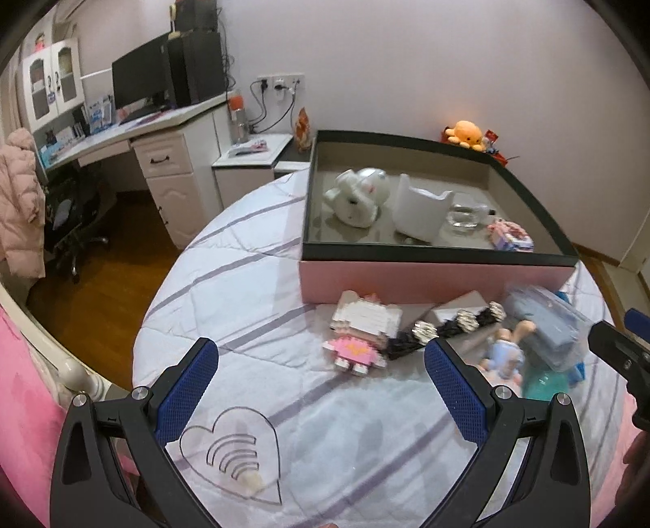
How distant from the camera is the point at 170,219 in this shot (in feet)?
3.55

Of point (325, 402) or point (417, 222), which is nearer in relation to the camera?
point (325, 402)

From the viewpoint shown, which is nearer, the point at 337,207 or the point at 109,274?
the point at 337,207

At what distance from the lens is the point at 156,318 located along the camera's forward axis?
6.77 inches

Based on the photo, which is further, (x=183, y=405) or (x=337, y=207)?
(x=337, y=207)

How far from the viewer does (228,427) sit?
0.12 m

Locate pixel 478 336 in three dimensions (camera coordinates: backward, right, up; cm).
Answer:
(-14.9, 11.4, -4.9)

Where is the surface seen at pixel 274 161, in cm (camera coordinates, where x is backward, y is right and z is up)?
(-101.8, -19.4, 46.6)

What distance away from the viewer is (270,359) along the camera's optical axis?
156 millimetres

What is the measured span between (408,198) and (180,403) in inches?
8.55

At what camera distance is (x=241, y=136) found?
112.3 cm

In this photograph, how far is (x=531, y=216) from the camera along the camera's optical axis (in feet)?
0.74

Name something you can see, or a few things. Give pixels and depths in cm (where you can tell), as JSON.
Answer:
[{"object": "cloth", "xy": [231, 451], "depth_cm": 11.1}, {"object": "grey card", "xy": [459, 310]}, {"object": "brick cat", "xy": [363, 332], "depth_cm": 14.9}]

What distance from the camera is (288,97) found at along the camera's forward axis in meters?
1.06

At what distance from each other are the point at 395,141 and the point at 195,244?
0.29 m

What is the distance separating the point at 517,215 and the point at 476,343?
22.1 cm

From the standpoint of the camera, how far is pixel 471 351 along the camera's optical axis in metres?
0.16

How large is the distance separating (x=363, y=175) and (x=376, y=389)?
7.47 inches
